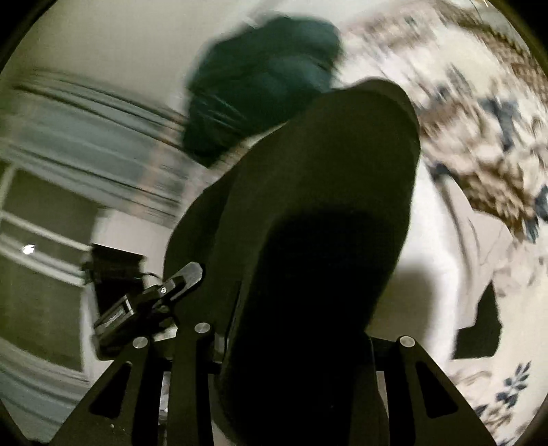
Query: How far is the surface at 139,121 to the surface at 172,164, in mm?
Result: approx 458 mm
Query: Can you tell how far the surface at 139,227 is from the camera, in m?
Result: 1.244 m.
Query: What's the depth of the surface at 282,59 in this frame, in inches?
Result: 18.9 in.
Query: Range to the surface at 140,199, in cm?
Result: Maybe 122.6 cm.
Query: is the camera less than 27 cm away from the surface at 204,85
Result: Nope.
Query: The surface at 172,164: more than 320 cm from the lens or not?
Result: Nope.
